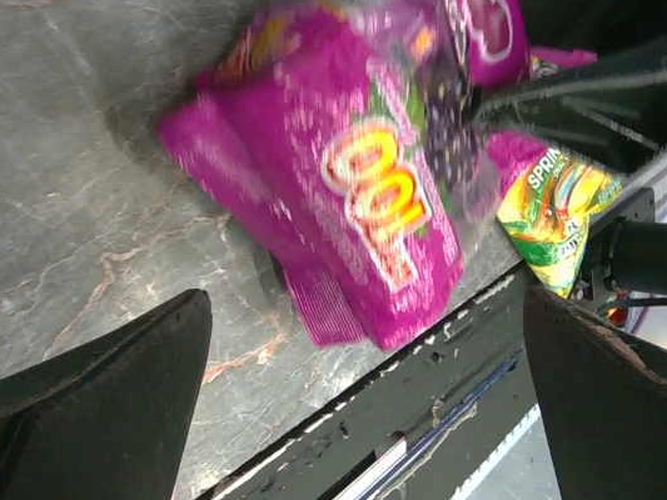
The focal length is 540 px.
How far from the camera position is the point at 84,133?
0.194m

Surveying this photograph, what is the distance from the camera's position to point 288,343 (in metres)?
0.261

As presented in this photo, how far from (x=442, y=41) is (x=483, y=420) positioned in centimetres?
26.7

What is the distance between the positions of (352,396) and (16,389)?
220 mm

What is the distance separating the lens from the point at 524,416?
0.408 m

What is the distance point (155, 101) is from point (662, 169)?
0.546m

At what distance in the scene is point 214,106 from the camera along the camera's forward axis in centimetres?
17.9

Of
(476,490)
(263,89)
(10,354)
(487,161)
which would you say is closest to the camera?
(263,89)

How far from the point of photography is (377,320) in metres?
0.218

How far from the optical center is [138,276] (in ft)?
0.696

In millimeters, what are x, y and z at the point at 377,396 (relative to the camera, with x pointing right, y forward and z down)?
(25, 303, 82)

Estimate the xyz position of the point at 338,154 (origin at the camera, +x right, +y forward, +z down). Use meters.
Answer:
(0.002, 0.179, -0.032)

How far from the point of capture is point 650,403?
0.258 ft

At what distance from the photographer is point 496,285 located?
0.371 metres

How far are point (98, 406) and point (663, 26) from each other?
10.34 inches

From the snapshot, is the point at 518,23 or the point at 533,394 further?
the point at 533,394

